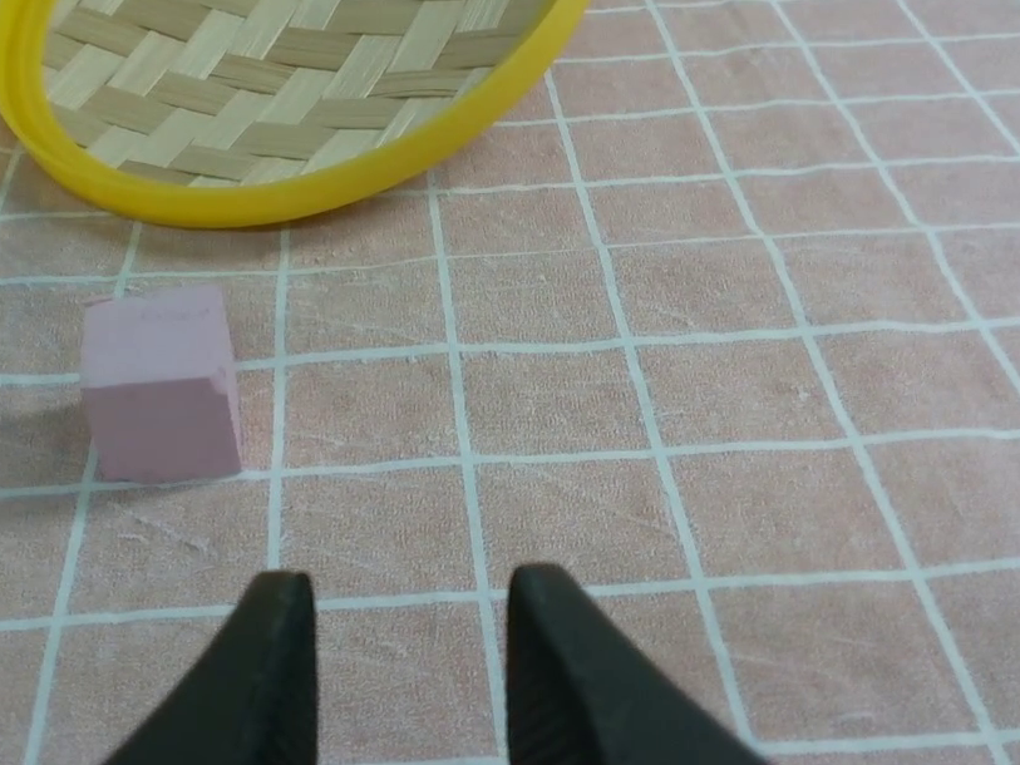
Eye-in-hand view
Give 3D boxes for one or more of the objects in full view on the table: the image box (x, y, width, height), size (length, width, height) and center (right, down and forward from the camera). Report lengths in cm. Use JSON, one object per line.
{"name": "pink cube", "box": [80, 286, 162, 198], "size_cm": [3.5, 3.2, 3.5], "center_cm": [-8.3, 0.3, 27.1]}

